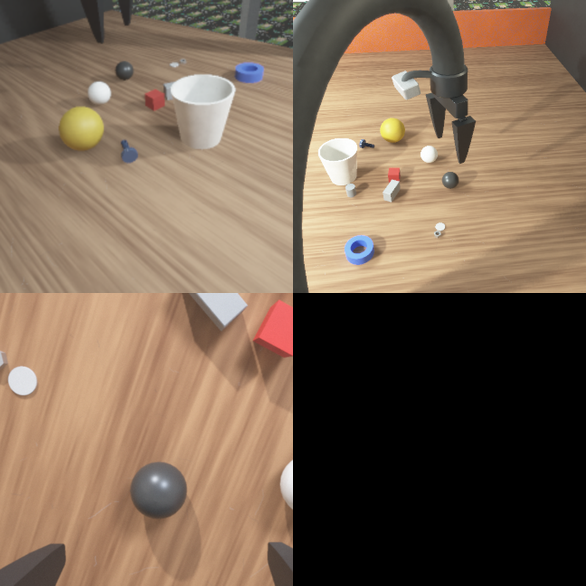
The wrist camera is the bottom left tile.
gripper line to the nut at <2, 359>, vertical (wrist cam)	9.5 cm up
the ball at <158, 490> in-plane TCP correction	0.9 cm left, 1.1 cm up
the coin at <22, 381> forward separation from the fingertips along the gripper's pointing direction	10.0 cm
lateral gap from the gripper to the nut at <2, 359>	11.9 cm left
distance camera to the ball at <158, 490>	23.5 cm
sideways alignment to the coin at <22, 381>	10.7 cm left
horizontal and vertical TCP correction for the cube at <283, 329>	7.1 cm right, 11.3 cm up
